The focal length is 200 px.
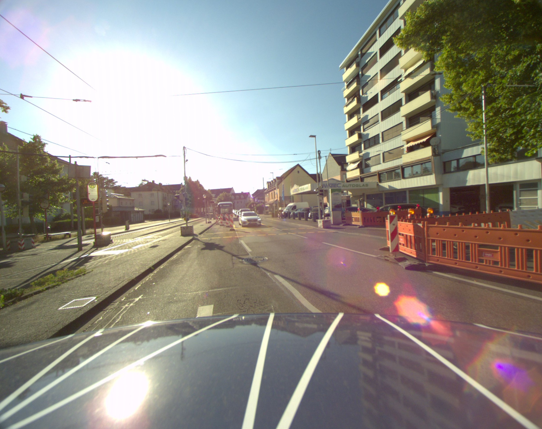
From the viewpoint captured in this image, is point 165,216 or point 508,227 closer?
point 508,227

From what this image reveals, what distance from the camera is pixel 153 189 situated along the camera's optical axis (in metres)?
75.8

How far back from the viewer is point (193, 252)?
28.2 ft

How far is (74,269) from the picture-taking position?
722 centimetres

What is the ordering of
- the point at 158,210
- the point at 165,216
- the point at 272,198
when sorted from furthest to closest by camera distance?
the point at 158,210, the point at 165,216, the point at 272,198

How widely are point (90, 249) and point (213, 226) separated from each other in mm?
12129

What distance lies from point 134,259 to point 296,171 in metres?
49.7

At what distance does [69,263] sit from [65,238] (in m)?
11.8

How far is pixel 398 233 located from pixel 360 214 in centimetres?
918

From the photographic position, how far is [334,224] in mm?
17380

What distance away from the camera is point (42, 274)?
267 inches

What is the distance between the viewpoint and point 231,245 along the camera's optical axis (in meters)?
9.82

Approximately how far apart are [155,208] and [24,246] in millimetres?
70188

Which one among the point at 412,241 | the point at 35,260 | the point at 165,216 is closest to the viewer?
the point at 412,241

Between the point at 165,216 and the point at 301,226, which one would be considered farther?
the point at 165,216

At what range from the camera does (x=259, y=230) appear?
16.1m

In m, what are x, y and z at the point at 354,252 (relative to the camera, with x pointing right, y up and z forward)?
(3.07, -1.38, 7.51)

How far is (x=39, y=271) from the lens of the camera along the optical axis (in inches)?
286

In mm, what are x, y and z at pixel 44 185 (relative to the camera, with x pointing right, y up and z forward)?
(-16311, 2073, 14768)

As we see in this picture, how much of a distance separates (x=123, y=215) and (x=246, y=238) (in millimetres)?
40208

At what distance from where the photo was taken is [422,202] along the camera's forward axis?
2128cm

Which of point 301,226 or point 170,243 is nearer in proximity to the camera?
point 170,243

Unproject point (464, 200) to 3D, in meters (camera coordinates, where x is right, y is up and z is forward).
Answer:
(21.53, 1.51, 22.52)
